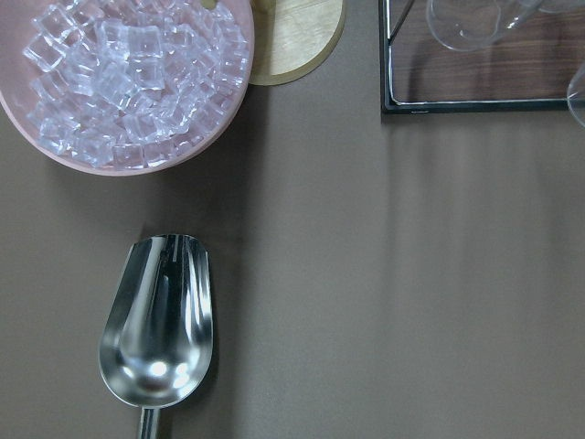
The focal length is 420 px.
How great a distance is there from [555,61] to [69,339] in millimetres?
528

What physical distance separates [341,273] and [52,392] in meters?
0.30

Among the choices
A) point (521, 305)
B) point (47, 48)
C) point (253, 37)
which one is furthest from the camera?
point (521, 305)

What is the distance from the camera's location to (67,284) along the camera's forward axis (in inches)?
15.90

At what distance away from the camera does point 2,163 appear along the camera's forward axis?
0.41m

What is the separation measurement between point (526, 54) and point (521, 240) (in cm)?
17.5

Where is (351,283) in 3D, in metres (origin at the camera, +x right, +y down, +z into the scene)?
(0.054, 0.062, 0.398)

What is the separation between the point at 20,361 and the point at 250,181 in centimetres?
28.0

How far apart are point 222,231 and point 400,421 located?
0.24 metres

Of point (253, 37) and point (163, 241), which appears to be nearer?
point (253, 37)

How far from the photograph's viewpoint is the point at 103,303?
15.87 inches

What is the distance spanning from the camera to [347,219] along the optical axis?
39.9 cm

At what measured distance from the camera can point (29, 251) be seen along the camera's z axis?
405 mm

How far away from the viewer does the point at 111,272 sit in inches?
15.89

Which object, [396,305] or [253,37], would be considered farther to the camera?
[396,305]

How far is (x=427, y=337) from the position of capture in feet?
1.30

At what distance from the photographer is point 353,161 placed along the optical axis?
40.0cm

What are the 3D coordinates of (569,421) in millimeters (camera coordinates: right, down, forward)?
(257, 189, 391)

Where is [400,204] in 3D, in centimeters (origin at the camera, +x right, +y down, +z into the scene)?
(10.1, -1.3, 39.8)

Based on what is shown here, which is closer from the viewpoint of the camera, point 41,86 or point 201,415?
point 41,86

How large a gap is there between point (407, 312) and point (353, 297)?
0.05 m

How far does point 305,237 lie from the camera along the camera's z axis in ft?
1.31

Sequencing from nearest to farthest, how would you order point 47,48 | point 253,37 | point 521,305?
1. point 253,37
2. point 47,48
3. point 521,305
